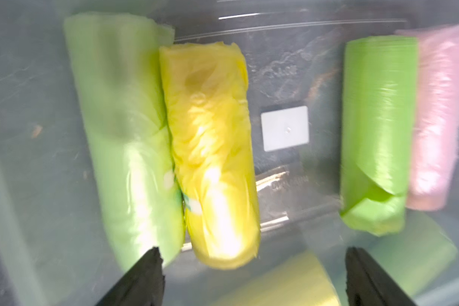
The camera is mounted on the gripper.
- Horizontally, is the gripper to the left or right of the white sticker located at (x=284, y=128) in the frame?
= left
- Left or right: which lateral move takes the gripper away from the pale green roll located at (x=121, y=122)?
= right
- Versus the white sticker located at (x=284, y=128), is the pink roll located at (x=441, y=111) further right or further left in the image?
= right
